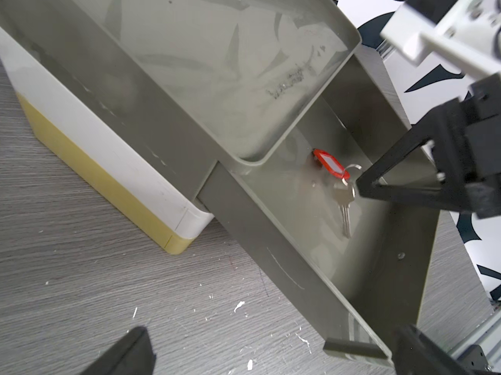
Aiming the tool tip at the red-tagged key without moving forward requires 6 cm to the right and 0 cm up.
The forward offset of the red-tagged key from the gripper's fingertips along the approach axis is 17 cm.
